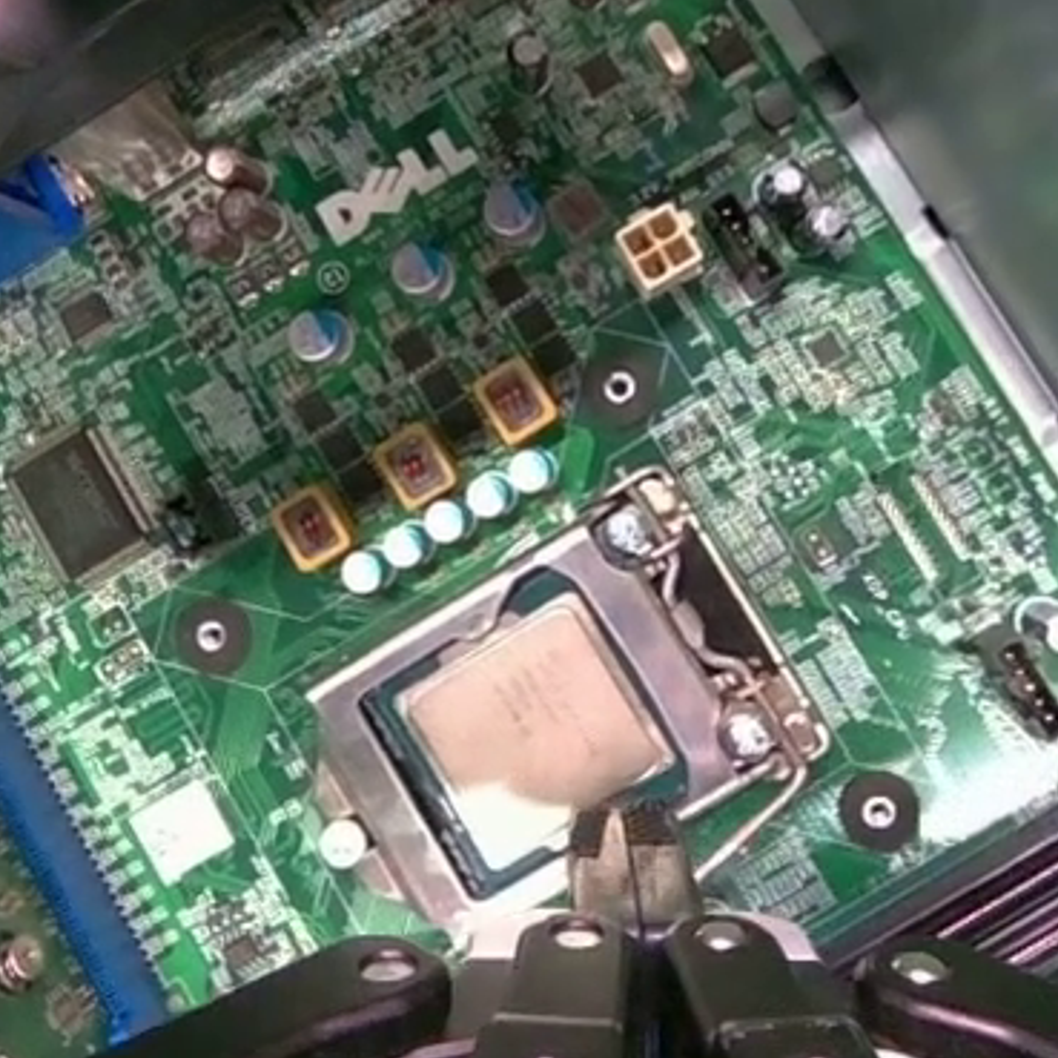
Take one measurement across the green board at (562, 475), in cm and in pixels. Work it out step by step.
Real span ≈ 15.6 cm
Endpoints: (69, 799), (906, 250)
Span in pixels = √((906 - 69)² + (799 - 250)²) = 1001 px
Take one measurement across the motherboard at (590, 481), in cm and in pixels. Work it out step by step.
Real span ≈ 16.1 cm
Endpoints: (6, 821), (929, 286)
Span in pixels = √((929 - 6)² + (821 - 286)²) = 1067 px
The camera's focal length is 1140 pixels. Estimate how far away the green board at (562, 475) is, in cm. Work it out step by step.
Distance from the camera = focal length · real span / span in pixels = 1140 · 15.6 / 1001 = 17.8 cm
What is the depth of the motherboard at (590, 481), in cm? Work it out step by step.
Distance from the camera = focal length · real span / span in pixels = 1140 · 16.1 / 1067 = 17.2 cm
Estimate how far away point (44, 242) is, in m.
0.18
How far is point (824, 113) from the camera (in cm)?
18.5
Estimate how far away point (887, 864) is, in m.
0.17
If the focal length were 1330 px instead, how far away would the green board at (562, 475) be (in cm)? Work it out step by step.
Distance from the camera = focal length · real span / span in pixels = 1330 · 15.6 / 1001 = 20.7 cm
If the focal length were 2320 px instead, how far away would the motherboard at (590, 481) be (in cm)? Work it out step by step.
Distance from the camera = focal length · real span / span in pixels = 2320 · 16.1 / 1067 = 35.0 cm
